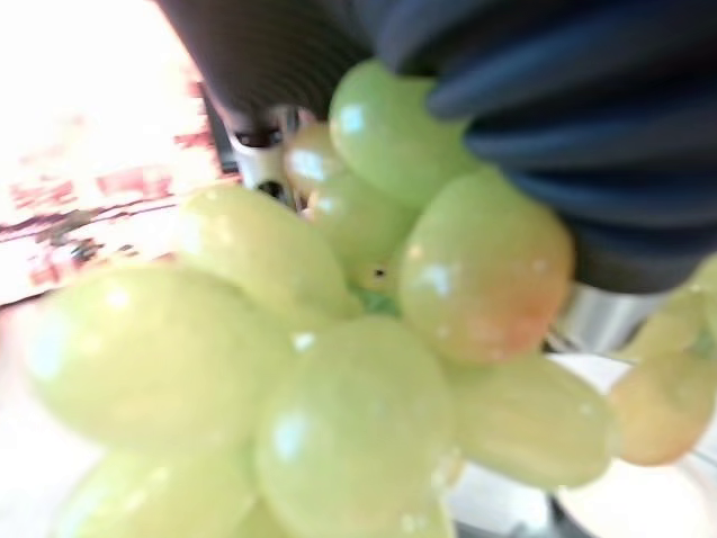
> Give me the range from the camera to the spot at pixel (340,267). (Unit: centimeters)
approximately 8.3 centimeters
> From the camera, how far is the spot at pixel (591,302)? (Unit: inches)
approximately 2.3 inches
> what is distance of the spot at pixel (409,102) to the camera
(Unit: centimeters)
approximately 6.8 centimeters
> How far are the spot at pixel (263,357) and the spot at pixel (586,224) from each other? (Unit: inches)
approximately 2.5 inches
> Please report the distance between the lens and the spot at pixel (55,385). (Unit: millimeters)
approximately 48 millimeters
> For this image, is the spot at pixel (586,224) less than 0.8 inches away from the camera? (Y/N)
N
